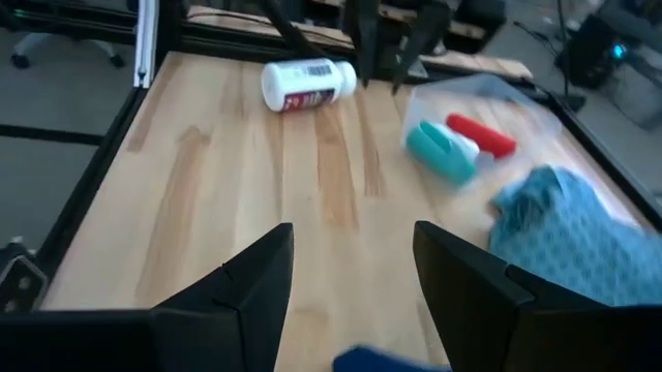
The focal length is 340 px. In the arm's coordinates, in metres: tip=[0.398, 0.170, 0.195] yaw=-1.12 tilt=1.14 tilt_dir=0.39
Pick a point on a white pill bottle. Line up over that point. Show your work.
White pill bottle: at (306, 83)
Going straight down, the gripper lands: below the image
Offset right in the image ~ -0.023 m
Offset up in the image ~ 0.360 m
Image right, in the arm's axes = (cos(yaw), sin(yaw)) = (cos(-1.12), sin(-1.12)) = (0.436, -0.900)
Image up, in the arm's axes = (-sin(yaw), cos(yaw)) = (0.900, 0.436)
Move = offset right * image right + offset up * image up = -0.023 * (0.436, -0.900) + 0.360 * (0.900, 0.436) = (0.314, 0.178) m
Target = tip + move = (0.398, 0.170) + (0.314, 0.178) = (0.712, 0.348) m
Distance to move = sqrt(0.314**2 + 0.178**2) = 0.361 m
Lined up before the move (within 0.02 m)? 0.361 >= 0.02, so no
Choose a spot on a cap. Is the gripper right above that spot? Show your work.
Cap: at (345, 68)
Going straight down, the gripper lands: below the image
Offset right in the image ~ 0.033 m
Offset up in the image ~ 0.414 m
Image right, in the arm's axes = (cos(yaw), sin(yaw)) = (cos(-1.12), sin(-1.12)) = (0.436, -0.900)
Image up, in the arm's axes = (-sin(yaw), cos(yaw)) = (0.900, 0.436)
Move = offset right * image right + offset up * image up = 0.033 * (0.436, -0.900) + 0.414 * (0.900, 0.436) = (0.387, 0.151) m
Target = tip + move = (0.398, 0.170) + (0.387, 0.151) = (0.785, 0.321) m
Distance to move = sqrt(0.387**2 + 0.151**2) = 0.415 m
Lined up (within 0.02 m)? 0.415 >= 0.02, so no
